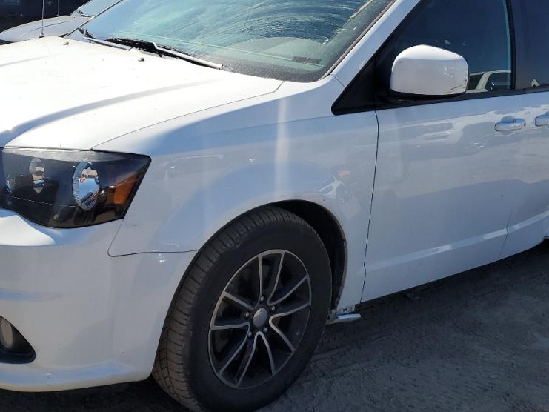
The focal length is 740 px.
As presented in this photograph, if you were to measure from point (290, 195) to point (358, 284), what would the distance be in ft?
2.30

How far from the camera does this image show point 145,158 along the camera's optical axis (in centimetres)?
237

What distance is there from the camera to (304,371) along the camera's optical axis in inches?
132

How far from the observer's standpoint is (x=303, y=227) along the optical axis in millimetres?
2881

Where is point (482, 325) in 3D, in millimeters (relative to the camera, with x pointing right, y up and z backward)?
(1136, -652, -4128)

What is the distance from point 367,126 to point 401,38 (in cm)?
45

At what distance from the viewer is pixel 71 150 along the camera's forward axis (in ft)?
7.67

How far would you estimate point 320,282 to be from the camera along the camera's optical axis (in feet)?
10.0

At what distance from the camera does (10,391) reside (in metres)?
2.99

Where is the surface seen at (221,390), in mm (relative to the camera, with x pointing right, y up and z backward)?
(-198, -690, -2808)

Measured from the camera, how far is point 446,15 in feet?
11.4

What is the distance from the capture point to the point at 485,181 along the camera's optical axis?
3.74 meters

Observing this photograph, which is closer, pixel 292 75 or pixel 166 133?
pixel 166 133

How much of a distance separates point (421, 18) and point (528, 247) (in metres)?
1.80

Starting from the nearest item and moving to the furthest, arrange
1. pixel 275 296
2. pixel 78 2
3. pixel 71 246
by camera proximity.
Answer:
pixel 71 246, pixel 275 296, pixel 78 2

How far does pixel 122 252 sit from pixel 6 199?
0.41 metres

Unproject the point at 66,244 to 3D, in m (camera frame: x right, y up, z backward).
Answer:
(-0.64, -0.12, -2.27)

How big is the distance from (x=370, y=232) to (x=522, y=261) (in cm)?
248

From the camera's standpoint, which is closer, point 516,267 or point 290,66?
point 290,66

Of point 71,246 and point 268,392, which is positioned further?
point 268,392

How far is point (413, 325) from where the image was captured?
4013 millimetres

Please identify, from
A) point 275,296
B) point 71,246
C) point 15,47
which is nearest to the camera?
point 71,246

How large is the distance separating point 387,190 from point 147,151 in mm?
1210
